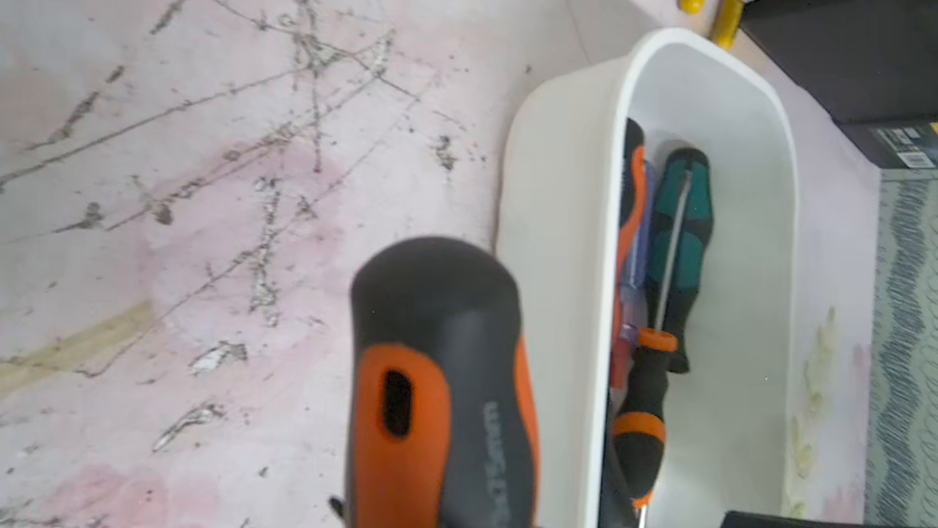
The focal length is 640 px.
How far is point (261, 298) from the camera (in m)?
0.203
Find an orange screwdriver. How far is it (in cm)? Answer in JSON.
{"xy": [442, 473], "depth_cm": 7.0}
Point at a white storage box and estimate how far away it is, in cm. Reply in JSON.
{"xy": [695, 98], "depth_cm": 30.9}
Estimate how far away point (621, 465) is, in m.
0.304
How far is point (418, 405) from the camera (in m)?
0.070
